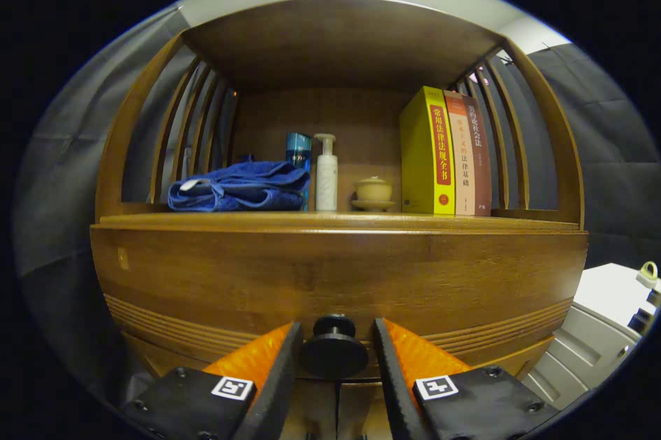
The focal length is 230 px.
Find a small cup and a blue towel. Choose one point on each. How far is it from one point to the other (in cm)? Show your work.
Small cup: at (374, 191), depth ≈ 42.5 cm
Blue towel: at (256, 184), depth ≈ 24.4 cm
Offset in the image plane ≈ 16.3 cm
Depth offset = 42.5 - 24.4 = 18.1 cm
Total distance = √(offset in the image plane² + depth offset²) = √(16.3² + 18.1²) = 24.4 cm
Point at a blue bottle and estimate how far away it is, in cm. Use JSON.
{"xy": [296, 139], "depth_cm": 41.8}
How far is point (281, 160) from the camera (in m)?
0.49
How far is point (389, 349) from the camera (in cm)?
10.4
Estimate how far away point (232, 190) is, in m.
0.24
